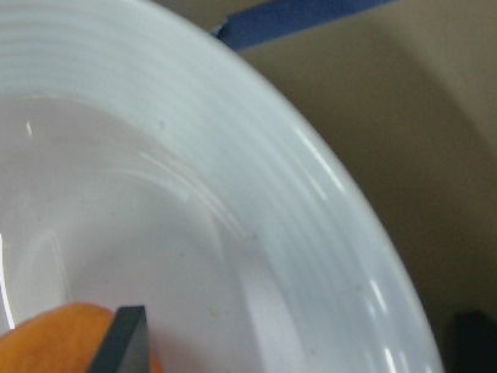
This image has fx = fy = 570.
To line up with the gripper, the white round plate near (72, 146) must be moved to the right in this image.
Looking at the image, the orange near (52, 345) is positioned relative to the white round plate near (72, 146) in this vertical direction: down.
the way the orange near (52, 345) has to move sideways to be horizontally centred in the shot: right.
